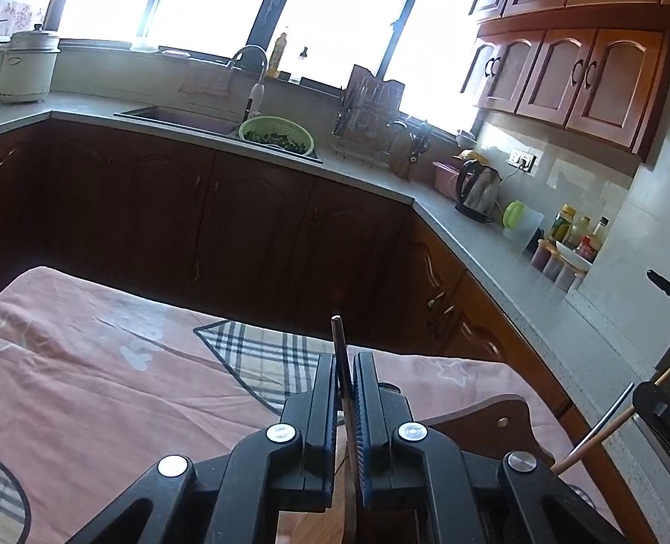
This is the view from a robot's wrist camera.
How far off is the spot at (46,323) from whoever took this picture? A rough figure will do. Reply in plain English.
Maybe 27 cm.
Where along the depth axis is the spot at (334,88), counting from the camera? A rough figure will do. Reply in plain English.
About 143 cm.
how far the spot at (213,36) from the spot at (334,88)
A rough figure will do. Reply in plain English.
My estimate is 63 cm.
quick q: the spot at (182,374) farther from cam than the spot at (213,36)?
No.
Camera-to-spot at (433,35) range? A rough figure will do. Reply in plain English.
137 cm, roughly.
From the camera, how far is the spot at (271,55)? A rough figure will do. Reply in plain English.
Maybe 137 cm.
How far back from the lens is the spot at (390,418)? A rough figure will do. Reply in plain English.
The camera is 9 cm from the spot at (390,418).
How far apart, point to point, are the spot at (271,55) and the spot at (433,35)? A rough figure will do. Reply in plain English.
They're about 73 cm apart.
